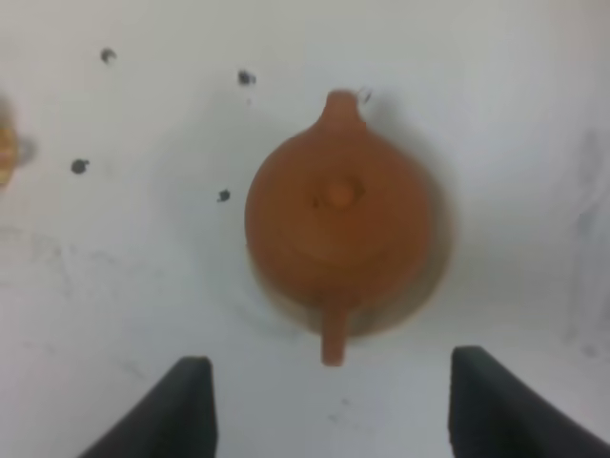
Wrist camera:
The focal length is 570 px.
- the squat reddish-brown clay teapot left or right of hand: right
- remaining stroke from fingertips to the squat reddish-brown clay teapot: 0.125 meters
